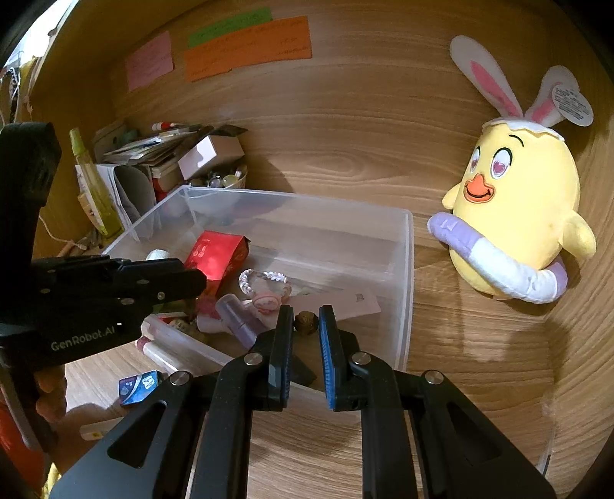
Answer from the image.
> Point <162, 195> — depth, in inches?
Roughly 12.2 in.
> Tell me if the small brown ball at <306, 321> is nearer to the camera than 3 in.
Nope.
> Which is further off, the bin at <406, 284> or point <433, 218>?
Point <433, 218>.
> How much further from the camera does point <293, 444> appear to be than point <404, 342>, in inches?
Roughly 0.9 in.
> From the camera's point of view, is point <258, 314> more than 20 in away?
Nope.
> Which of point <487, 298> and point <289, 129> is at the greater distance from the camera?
Point <289, 129>.
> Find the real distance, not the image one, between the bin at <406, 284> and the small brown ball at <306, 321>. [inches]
Roughly 2.4 in.
